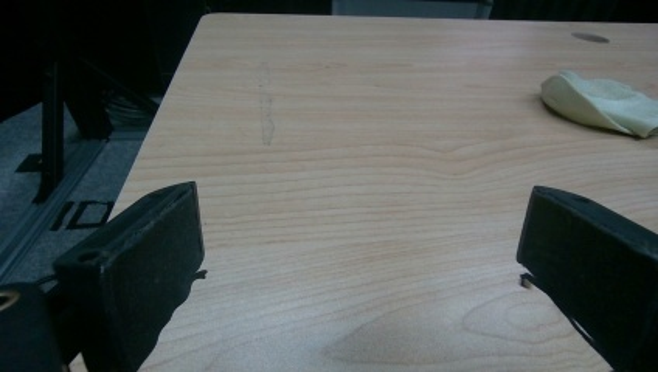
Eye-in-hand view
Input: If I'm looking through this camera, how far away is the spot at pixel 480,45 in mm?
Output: About 436 millimetres
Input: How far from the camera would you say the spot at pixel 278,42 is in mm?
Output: About 397 millimetres
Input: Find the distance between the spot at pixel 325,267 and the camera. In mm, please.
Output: About 155 millimetres
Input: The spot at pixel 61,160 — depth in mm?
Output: About 1138 millimetres
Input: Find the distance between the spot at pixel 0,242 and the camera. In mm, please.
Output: About 919 millimetres
